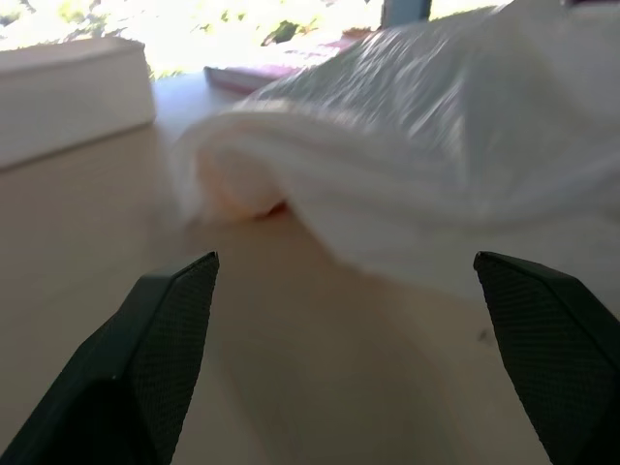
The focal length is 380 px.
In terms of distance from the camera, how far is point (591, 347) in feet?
0.201

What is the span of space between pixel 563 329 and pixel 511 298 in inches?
0.71

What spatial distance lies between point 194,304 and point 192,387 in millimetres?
18

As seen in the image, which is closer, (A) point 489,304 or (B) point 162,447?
(B) point 162,447

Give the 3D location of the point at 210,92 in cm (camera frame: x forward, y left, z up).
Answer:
(55.9, 14.5, 20.9)

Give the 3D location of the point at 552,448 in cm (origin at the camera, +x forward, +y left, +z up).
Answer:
(7.1, -4.6, -4.1)

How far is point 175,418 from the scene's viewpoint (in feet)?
0.233

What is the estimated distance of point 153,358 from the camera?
6.3cm

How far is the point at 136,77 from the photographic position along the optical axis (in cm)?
45.2

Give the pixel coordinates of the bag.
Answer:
(427, 164)

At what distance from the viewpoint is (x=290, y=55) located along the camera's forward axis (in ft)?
2.061

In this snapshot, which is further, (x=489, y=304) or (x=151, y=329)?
(x=489, y=304)

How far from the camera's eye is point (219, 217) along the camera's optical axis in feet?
0.853

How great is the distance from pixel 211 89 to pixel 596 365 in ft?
1.961

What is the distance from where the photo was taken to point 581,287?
0.073 metres

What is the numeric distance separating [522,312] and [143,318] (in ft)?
0.248

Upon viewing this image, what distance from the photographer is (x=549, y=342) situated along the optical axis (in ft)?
0.234
